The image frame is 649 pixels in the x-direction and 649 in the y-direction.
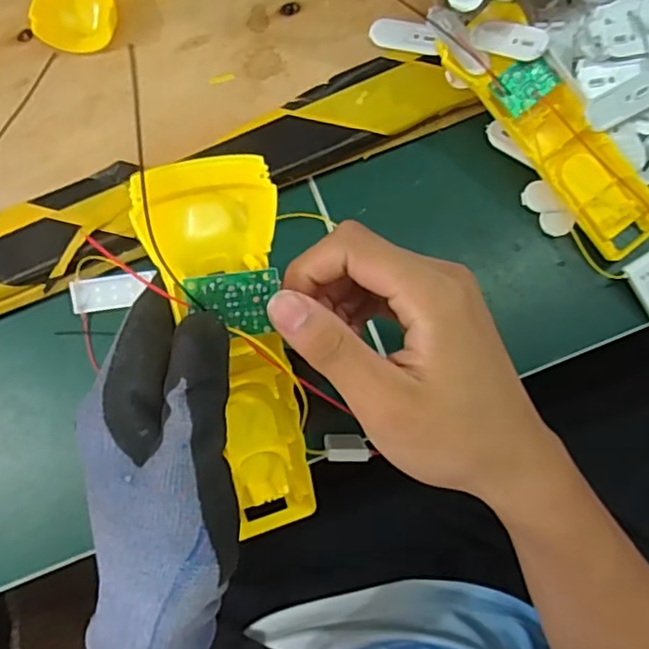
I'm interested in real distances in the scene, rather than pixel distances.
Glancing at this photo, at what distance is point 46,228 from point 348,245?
0.238 meters

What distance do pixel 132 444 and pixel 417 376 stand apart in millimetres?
108

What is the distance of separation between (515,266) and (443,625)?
0.791 feet

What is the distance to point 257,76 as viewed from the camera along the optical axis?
1.270 feet

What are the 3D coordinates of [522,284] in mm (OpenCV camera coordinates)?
(118, -24, 366)

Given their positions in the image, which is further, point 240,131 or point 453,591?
point 453,591

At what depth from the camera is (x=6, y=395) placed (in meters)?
0.393

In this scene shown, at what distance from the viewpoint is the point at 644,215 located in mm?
350

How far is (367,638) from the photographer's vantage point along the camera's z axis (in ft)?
1.375

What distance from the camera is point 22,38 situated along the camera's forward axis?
411 millimetres

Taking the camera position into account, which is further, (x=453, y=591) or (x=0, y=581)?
(x=453, y=591)

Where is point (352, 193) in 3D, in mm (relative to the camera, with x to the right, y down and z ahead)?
(18, -82, 383)

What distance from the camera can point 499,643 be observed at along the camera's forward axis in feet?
1.339

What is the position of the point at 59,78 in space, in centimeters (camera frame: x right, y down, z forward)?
(-17.1, -15.9, 40.2)

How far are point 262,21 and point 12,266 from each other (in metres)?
0.218

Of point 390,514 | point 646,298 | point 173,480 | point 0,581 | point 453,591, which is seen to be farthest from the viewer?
point 390,514

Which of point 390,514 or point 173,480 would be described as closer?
point 173,480

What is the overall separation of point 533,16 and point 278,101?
16.0 centimetres

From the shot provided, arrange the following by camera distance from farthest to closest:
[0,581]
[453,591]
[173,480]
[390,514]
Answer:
[390,514], [453,591], [0,581], [173,480]

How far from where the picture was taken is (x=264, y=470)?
28.3 cm

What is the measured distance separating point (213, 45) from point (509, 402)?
29.6 centimetres

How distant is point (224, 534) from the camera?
0.779 ft

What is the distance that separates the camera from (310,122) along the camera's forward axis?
0.375m
